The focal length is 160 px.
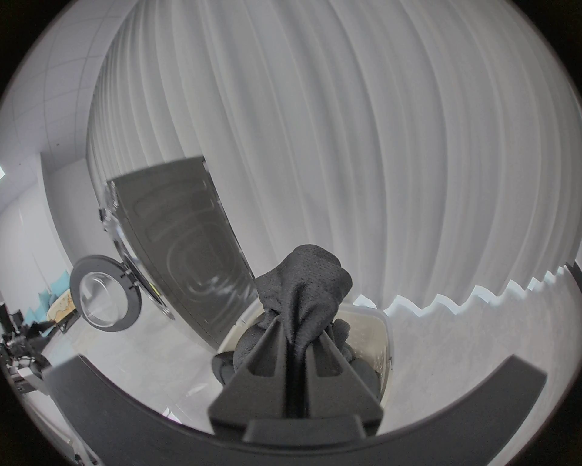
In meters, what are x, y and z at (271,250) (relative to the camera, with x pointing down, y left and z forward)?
(0.092, 0.106, 0.807)

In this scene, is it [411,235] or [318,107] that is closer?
[318,107]

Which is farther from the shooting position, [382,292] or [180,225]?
[382,292]

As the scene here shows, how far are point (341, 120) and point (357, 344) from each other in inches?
27.29

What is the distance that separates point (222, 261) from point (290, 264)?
651 mm

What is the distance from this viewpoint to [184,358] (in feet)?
2.065

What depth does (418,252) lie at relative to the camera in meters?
0.462

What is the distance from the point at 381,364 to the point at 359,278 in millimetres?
375

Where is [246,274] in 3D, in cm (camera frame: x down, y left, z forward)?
(21.5, 23.5, 78.5)

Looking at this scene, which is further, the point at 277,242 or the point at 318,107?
the point at 277,242

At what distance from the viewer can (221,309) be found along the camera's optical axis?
61.3 cm

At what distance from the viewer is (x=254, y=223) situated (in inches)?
28.94

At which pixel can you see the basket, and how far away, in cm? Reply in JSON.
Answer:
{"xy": [376, 328], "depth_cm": 33.0}

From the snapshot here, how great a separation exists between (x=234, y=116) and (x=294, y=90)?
0.219 metres

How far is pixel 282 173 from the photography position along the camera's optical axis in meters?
0.559

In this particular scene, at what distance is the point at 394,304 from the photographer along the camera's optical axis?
26.36 inches

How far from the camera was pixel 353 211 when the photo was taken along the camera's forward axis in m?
0.504

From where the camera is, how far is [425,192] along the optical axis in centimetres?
38.0
